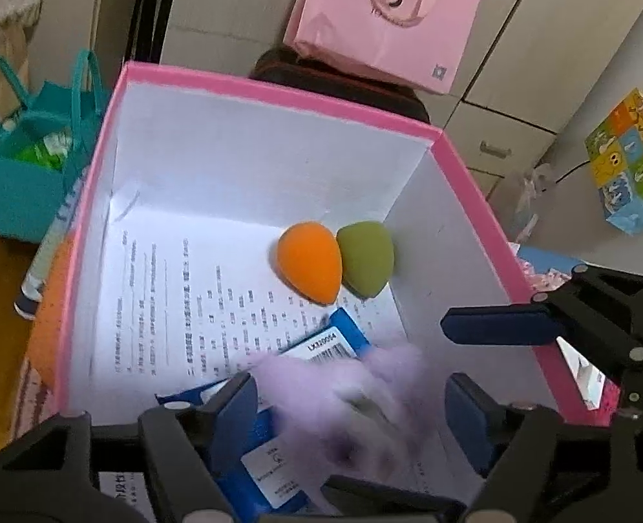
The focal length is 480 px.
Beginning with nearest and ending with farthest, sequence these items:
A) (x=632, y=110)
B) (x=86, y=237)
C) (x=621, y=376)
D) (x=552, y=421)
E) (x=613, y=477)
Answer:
(x=613, y=477) → (x=552, y=421) → (x=621, y=376) → (x=86, y=237) → (x=632, y=110)

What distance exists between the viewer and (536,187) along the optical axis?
1.218 m

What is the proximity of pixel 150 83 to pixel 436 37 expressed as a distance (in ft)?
2.367

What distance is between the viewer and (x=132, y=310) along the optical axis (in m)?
0.259

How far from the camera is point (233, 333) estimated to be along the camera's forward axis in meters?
0.276

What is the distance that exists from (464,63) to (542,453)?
1.091m

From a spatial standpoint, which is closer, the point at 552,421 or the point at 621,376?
the point at 552,421

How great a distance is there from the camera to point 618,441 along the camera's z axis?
0.249 feet

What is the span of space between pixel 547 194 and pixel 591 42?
444 mm

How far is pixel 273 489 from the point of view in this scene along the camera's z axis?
0.681 ft

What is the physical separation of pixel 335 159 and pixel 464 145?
3.251 feet

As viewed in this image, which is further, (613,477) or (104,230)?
(104,230)

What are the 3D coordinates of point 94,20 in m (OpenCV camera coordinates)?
(-0.513, -0.539, 0.897)

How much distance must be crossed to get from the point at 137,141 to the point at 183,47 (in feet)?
2.440

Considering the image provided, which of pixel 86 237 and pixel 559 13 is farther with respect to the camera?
pixel 559 13

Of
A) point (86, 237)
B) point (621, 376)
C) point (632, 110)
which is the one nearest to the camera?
point (621, 376)

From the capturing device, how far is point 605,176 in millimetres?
910

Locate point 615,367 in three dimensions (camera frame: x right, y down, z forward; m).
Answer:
(0.105, 0.038, 0.146)

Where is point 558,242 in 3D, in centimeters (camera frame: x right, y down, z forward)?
(62.7, -5.4, 117.2)

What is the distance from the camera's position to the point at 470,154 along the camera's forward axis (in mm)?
1227

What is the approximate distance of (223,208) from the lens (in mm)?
322

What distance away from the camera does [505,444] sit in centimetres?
10.1

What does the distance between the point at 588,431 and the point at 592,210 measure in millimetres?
1170
